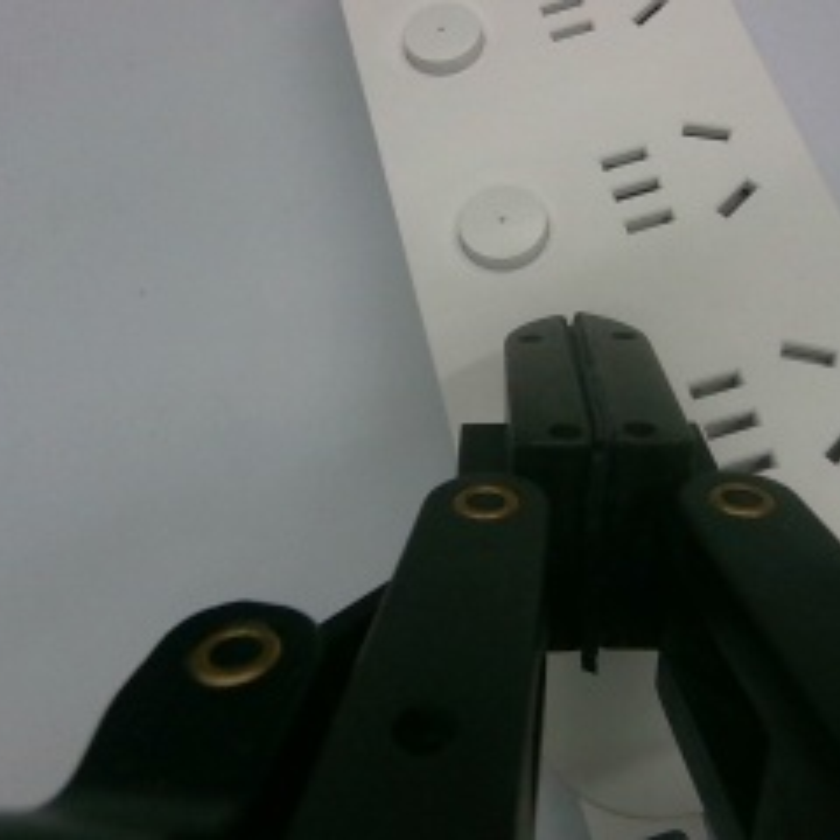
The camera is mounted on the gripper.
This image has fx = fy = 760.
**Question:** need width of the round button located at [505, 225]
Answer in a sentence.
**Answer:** A grasp on the round button located at [505, 225] requires a jaw opening of about 1.5 cm.

